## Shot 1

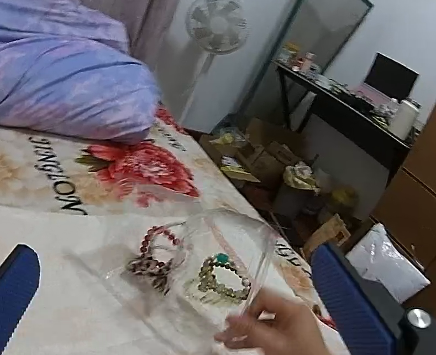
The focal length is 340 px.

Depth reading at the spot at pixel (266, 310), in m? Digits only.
0.33

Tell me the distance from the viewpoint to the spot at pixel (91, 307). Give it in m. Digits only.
0.38

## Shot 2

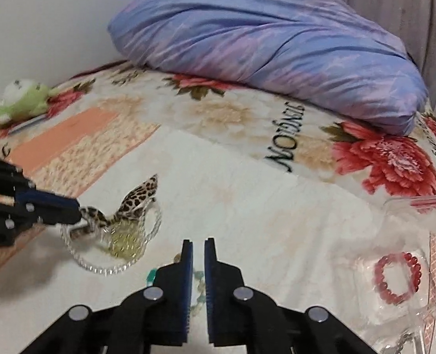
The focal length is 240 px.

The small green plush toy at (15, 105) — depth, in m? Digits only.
0.41

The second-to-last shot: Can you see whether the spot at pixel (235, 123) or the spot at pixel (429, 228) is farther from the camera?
spot at pixel (235, 123)

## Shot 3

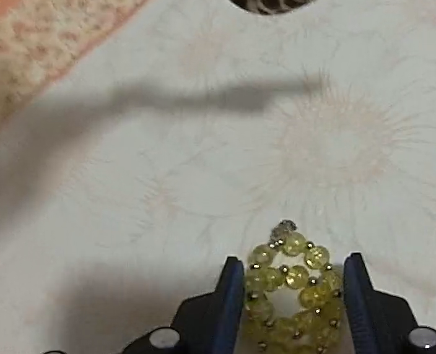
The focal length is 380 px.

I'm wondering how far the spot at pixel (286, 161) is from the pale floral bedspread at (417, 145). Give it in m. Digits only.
0.06

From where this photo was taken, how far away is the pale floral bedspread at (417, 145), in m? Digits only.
0.14

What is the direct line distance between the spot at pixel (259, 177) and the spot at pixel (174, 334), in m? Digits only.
0.08

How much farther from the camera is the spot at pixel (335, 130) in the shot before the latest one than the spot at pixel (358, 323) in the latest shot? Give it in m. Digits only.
0.34

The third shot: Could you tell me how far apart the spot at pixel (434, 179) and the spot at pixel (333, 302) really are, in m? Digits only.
0.07

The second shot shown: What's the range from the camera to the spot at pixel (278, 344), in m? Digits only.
0.05

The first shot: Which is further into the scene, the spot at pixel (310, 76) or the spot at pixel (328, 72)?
spot at pixel (328, 72)

